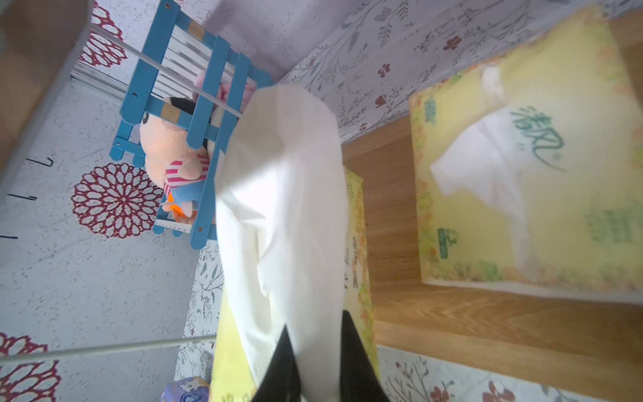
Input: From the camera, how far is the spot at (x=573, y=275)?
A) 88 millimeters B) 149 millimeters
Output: A
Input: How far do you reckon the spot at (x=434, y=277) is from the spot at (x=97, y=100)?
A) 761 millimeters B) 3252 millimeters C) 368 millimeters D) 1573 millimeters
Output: A
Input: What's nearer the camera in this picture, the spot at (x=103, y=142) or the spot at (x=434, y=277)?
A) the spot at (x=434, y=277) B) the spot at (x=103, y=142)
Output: A
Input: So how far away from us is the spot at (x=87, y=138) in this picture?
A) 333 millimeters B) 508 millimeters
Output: B
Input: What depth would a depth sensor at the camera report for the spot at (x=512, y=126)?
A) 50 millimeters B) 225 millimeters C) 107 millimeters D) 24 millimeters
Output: C
